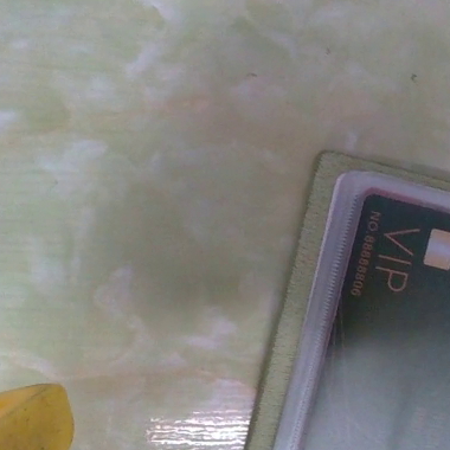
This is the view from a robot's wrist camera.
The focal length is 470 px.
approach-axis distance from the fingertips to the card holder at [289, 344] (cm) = 4.2
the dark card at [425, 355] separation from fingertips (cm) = 5.9
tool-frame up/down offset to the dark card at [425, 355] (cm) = 2.7 down
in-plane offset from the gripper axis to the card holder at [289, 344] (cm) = 0.4 left; 2.9 down
